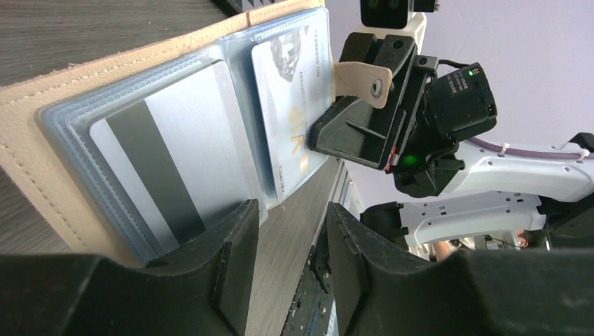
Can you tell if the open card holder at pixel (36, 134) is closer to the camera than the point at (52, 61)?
yes

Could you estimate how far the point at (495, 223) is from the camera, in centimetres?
44.1

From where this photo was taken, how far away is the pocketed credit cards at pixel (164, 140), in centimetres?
10.3

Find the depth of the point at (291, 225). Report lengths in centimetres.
47.3

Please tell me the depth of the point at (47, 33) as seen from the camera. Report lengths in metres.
0.212

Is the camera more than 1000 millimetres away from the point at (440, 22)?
no

